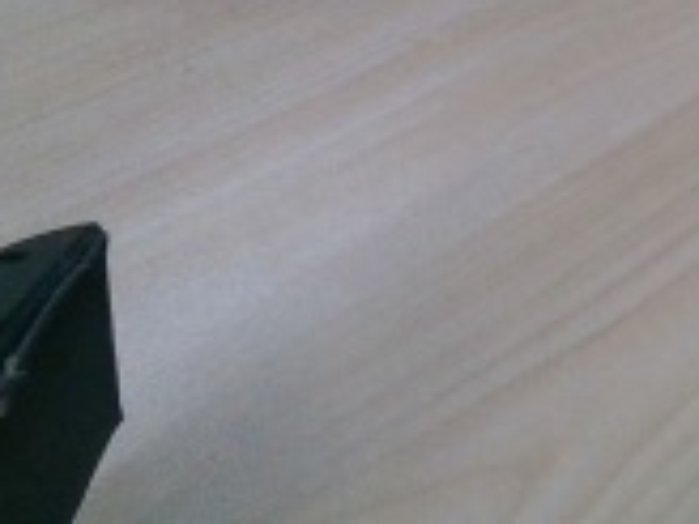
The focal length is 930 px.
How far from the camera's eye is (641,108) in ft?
0.621

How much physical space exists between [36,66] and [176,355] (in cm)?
5.8

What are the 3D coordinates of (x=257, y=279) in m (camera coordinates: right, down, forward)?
(-0.015, 0.003, 0.153)

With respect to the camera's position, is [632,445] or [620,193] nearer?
[632,445]

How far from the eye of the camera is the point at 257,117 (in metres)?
0.166

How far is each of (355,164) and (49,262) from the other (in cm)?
8.7

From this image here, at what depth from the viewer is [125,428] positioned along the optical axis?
0.453 ft

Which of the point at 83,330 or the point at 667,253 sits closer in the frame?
the point at 83,330

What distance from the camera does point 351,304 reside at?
15.5 cm

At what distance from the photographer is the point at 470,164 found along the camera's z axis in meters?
0.173

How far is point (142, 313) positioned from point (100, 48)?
2.01 inches

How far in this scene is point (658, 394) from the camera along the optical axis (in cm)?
16.2

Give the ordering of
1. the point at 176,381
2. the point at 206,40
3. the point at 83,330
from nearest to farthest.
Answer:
1. the point at 83,330
2. the point at 176,381
3. the point at 206,40

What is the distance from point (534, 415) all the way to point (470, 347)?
0.015 m

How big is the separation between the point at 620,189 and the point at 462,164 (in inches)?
1.28

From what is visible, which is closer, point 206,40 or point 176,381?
point 176,381

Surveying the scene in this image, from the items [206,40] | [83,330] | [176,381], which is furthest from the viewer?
[206,40]

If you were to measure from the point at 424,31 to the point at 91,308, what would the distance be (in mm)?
112

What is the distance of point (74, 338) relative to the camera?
3.47 inches

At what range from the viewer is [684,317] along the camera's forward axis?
0.170 m

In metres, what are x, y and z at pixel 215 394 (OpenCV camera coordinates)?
(-0.021, 0.020, 0.143)

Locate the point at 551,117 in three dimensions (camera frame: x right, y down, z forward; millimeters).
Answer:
(40, -29, 183)

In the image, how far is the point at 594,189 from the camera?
178 mm
